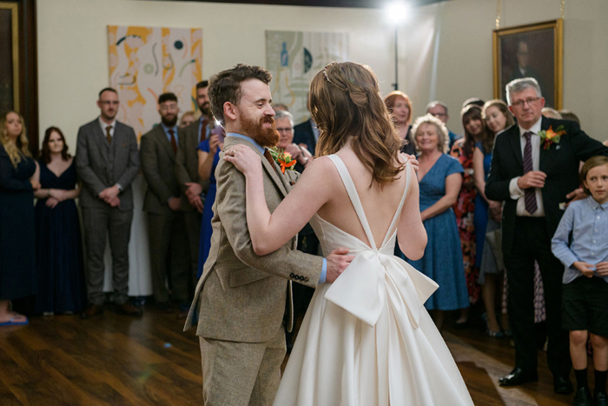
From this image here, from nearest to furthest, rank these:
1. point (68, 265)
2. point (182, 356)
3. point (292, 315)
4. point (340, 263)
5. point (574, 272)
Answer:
1. point (340, 263)
2. point (292, 315)
3. point (574, 272)
4. point (182, 356)
5. point (68, 265)

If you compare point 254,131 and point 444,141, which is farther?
point 444,141

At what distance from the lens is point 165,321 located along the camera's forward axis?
5902mm

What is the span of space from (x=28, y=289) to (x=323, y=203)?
4.73 metres

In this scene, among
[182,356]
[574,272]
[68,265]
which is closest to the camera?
[574,272]

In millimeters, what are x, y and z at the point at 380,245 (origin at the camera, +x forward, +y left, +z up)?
(2033, -234, -131)

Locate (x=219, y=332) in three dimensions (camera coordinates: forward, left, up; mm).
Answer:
(2104, 270, -413)

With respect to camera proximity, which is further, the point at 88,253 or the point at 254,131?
the point at 88,253

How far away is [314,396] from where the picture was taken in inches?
76.2

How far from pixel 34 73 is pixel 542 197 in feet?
17.1

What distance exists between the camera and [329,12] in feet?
25.5

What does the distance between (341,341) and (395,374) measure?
0.18 m

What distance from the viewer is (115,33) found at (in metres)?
6.98

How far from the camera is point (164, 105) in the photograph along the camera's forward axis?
21.4ft

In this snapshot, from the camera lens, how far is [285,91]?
7547 mm

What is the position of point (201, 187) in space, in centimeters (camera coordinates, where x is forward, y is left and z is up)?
(616, 95, 15)

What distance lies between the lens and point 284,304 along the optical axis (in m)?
2.23

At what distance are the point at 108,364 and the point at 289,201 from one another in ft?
10.1

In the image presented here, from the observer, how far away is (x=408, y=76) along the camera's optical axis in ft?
26.5

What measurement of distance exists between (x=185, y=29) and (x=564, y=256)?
500cm

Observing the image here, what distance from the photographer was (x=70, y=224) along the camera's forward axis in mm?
6281

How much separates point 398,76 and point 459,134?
1.14 meters

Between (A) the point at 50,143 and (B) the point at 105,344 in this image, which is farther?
(A) the point at 50,143
